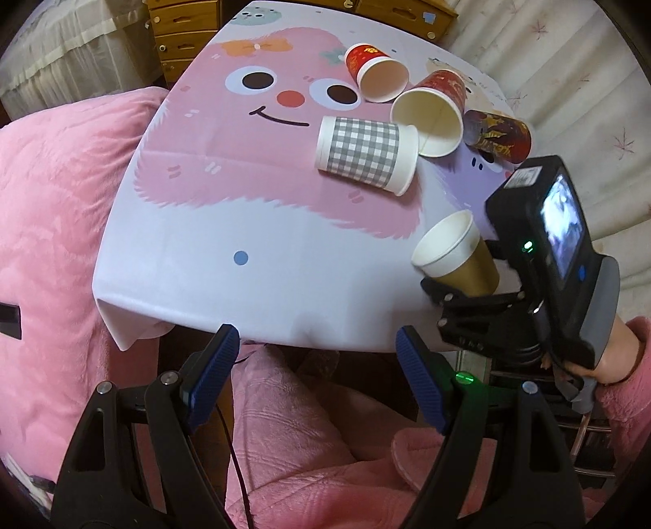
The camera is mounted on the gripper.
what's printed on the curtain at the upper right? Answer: it has small, scattered star-like or floral shapes on a pale background.
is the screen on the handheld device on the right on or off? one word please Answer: on
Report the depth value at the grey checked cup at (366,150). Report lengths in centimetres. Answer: ~22.3cm.
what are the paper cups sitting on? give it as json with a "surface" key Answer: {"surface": "table covered with a cartoon-print cloth"}
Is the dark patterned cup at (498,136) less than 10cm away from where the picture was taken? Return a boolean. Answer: False
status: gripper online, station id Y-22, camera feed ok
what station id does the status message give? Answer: the station id is Y-22.
